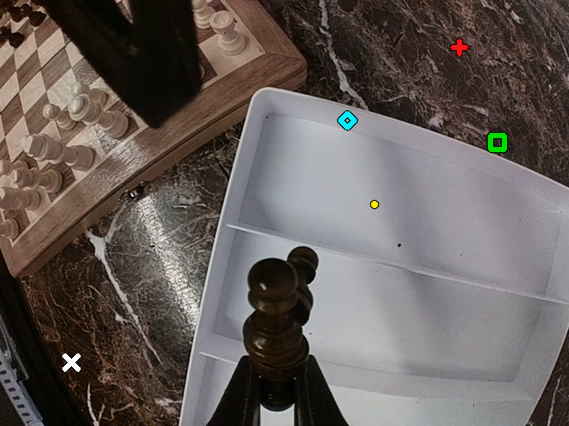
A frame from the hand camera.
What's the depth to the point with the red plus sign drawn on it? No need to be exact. The point with the red plus sign drawn on it sits 188 mm from the camera.
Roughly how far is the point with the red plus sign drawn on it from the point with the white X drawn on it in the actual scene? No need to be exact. As the crow flies, the point with the red plus sign drawn on it to the point with the white X drawn on it is 425 mm.
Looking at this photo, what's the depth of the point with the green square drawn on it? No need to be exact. Measured from the camera, the point with the green square drawn on it is 186 mm away.
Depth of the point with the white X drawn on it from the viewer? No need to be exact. From where the picture was taken, the point with the white X drawn on it is about 208 mm away.
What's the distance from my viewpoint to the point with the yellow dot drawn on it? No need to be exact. The camera depth at the point with the yellow dot drawn on it is 191 mm.
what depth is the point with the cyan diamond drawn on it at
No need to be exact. The point with the cyan diamond drawn on it sits 176 mm from the camera.
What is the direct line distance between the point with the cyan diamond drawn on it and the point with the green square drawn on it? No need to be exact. The distance of the point with the cyan diamond drawn on it from the point with the green square drawn on it is about 126 mm.
